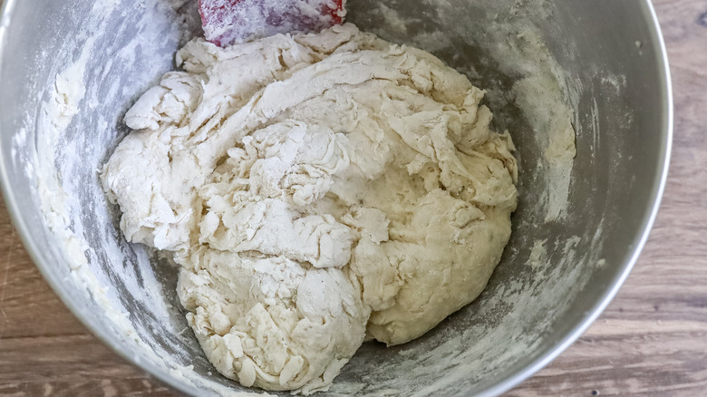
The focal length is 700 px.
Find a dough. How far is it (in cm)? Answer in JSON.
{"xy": [315, 198], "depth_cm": 29.8}
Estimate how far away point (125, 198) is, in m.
0.28
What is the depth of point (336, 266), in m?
0.29
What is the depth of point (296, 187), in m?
0.29
